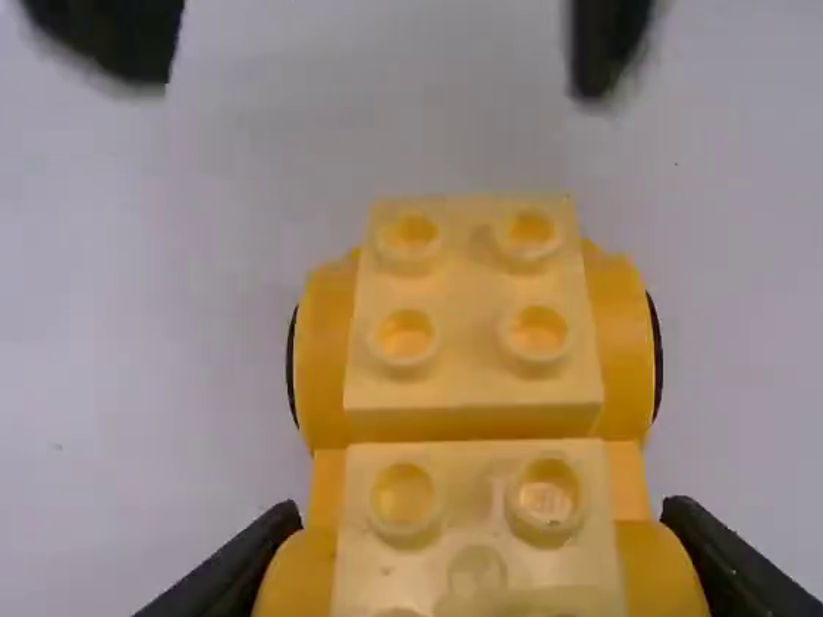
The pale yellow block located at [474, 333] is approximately 1.1in in width.
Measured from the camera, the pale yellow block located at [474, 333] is 2.7in away.
